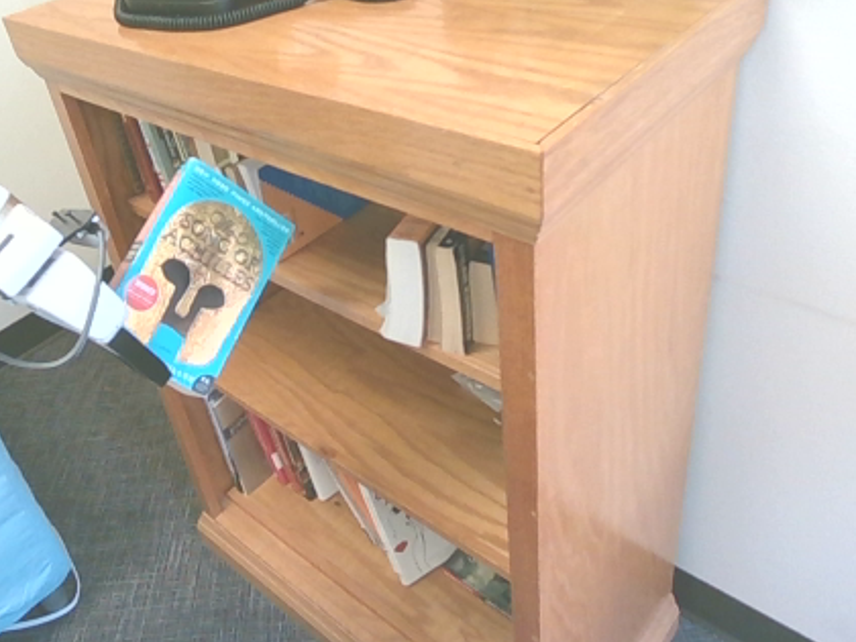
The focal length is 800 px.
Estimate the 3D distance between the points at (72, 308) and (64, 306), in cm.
0.7
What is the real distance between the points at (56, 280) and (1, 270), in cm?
4.2
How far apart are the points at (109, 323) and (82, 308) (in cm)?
2.5
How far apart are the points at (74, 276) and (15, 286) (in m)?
0.045
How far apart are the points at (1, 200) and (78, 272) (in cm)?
9.6
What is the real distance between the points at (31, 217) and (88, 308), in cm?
9.3
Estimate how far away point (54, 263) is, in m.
0.644
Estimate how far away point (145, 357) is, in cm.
76.0
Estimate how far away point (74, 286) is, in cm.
64.2
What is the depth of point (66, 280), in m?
0.640
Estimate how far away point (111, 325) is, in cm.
65.8
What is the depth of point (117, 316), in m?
0.661
